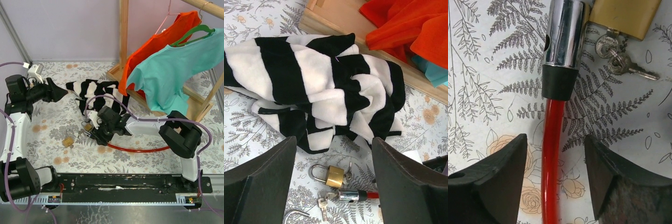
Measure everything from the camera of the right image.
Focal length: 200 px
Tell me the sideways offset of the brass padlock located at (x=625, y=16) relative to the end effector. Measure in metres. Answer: Around 0.042 metres to the right.
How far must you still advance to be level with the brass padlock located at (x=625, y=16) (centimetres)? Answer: 4.1 centimetres ahead.
